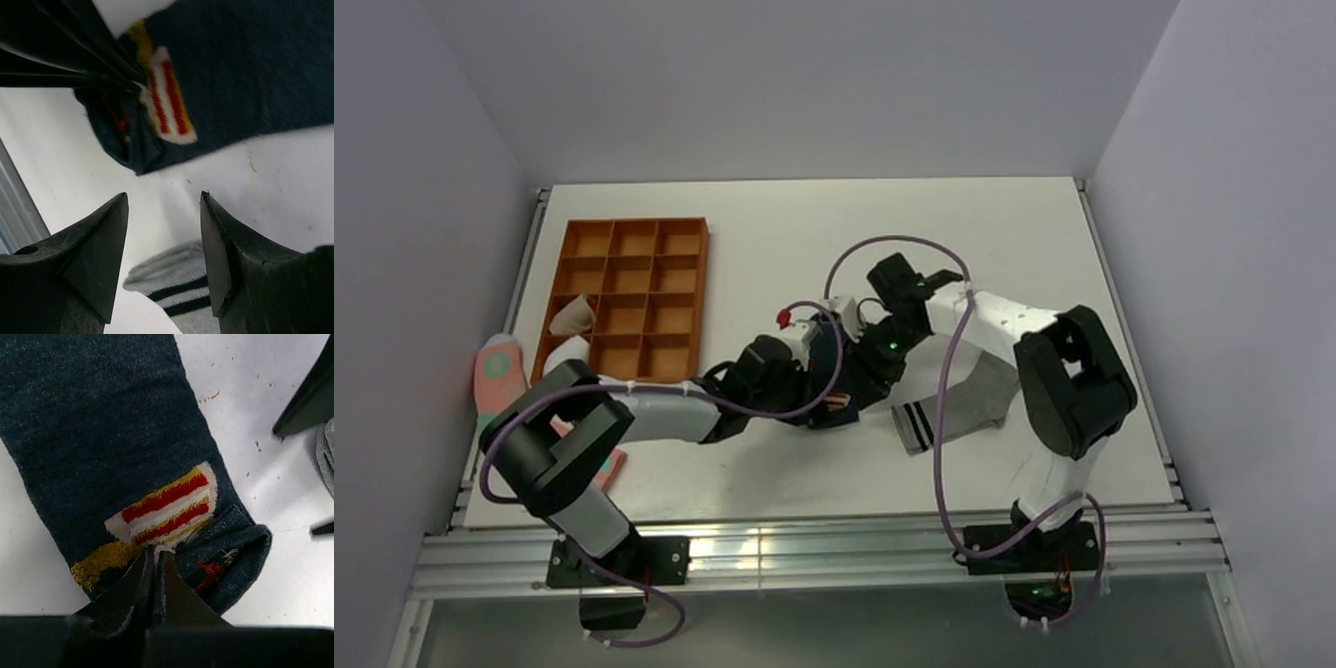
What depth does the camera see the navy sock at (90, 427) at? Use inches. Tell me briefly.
Depth: 5.1 inches.
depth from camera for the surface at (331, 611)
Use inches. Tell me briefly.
About 8.7 inches.
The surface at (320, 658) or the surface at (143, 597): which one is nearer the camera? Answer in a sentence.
The surface at (320, 658) is nearer.
